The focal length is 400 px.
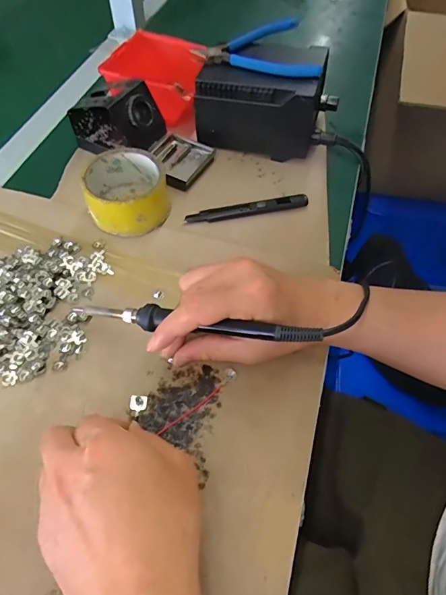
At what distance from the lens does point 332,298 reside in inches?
13.28

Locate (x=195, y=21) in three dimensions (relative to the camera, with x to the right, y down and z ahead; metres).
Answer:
(-0.047, -0.479, 0.697)

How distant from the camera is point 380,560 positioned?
1.299ft

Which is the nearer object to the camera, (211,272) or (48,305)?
(211,272)

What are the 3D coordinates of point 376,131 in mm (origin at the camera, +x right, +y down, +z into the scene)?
(410, -441, 1066)

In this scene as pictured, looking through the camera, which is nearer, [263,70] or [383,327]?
[383,327]

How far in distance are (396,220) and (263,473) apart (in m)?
1.07

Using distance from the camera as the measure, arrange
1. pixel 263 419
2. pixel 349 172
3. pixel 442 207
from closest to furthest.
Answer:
pixel 263 419, pixel 349 172, pixel 442 207

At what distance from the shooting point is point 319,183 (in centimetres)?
47.1

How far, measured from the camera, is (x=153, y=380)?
34.0 centimetres

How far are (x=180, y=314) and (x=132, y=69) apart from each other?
1.424ft

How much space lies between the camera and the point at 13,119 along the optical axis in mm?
1476

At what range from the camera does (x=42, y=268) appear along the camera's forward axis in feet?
1.26

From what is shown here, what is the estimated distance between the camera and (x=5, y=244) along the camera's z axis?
0.41 meters

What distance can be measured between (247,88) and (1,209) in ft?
0.98

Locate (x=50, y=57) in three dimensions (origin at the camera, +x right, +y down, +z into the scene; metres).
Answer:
(-0.594, -0.823, 1.376)

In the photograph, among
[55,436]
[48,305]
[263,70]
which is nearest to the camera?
[55,436]

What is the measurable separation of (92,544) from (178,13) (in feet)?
2.58

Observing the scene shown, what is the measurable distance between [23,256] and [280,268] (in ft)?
0.85

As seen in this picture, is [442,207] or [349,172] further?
[442,207]

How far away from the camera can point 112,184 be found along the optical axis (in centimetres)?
45.5

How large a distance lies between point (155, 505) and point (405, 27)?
945 mm

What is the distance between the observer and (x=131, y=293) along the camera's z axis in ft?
1.27
